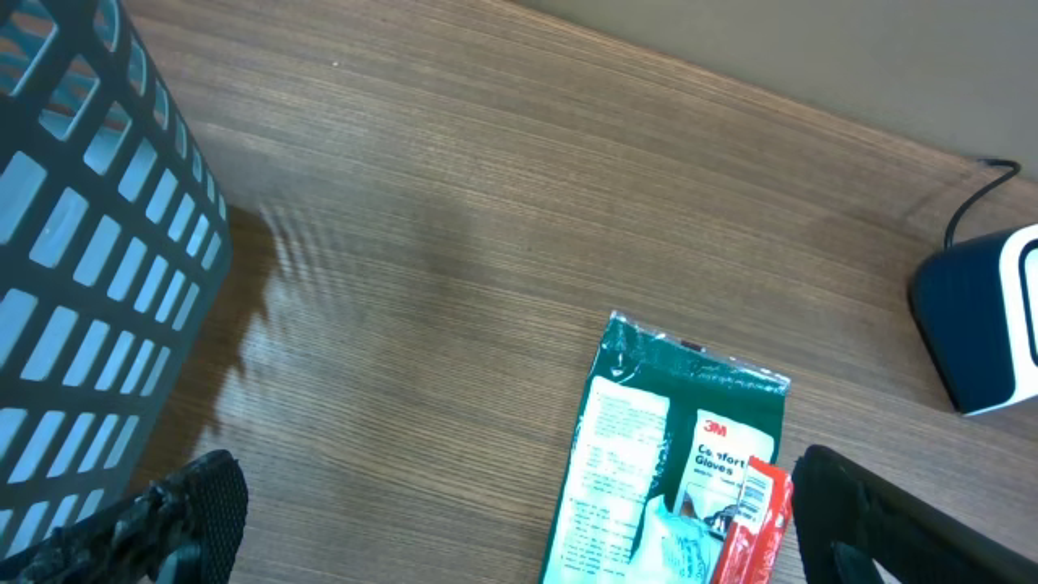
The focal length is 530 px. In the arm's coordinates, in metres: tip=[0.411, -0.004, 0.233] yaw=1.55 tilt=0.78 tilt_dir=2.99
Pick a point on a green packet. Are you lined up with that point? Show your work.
Green packet: at (683, 407)
Spot straight below the gripper: (464, 469)
Gap right in the image ≈ 0.140 m
Gap up in the image ≈ 0.039 m
Image right, in the arm's axes = (cos(yaw), sin(yaw)) = (cos(1.55), sin(1.55)) = (0.021, 1.000)
Image up, in the arm's axes = (-sin(yaw), cos(yaw)) = (-1.000, 0.021)
Move = gap right × image right + gap up × image up = 0.140 × (0.021, 1.000) + 0.039 × (-1.000, 0.021) = (-0.036, 0.141) m
Goal = tip + move = (0.411, -0.004) + (-0.036, 0.141) = (0.375, 0.137) m
Distance to move = √((-0.036)² + 0.141²) = 0.146 m
Lined up (within 0.02 m)? 0.146 ≥ 0.02, so no
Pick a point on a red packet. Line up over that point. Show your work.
Red packet: at (754, 532)
Spot straight below the gripper: (464, 469)
Gap right in the image ≈ 0.183 m
Gap up in the image ≈ -0.037 m
Image right, in the arm's axes = (cos(yaw), sin(yaw)) = (cos(1.55), sin(1.55)) = (0.021, 1.000)
Image up, in the arm's axes = (-sin(yaw), cos(yaw)) = (-1.000, 0.021)
Move = gap right × image right + gap up × image up = 0.183 × (0.021, 1.000) + (-0.037) × (-1.000, 0.021) = (0.041, 0.182) m
Goal = tip + move = (0.411, -0.004) + (0.041, 0.182) = (0.452, 0.178) m
Distance to move = √(0.041² + 0.182²) = 0.187 m
Lined up before the move (within 0.02 m)? 0.187 ≥ 0.02, so no
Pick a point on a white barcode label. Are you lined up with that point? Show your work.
White barcode label: at (754, 497)
Spot straight below the gripper: (464, 469)
Gap right in the image ≈ 0.185 m
Gap up in the image ≈ -0.016 m
Image right, in the arm's axes = (cos(yaw), sin(yaw)) = (cos(1.55), sin(1.55)) = (0.021, 1.000)
Image up, in the arm's axes = (-sin(yaw), cos(yaw)) = (-1.000, 0.021)
Move = gap right × image right + gap up × image up = 0.185 × (0.021, 1.000) + (-0.016) × (-1.000, 0.021) = (0.020, 0.185) m
Goal = tip + move = (0.411, -0.004) + (0.020, 0.185) = (0.431, 0.181) m
Distance to move = √(0.020² + 0.185²) = 0.186 m
Lined up (within 0.02 m)? 0.186 ≥ 0.02, so no
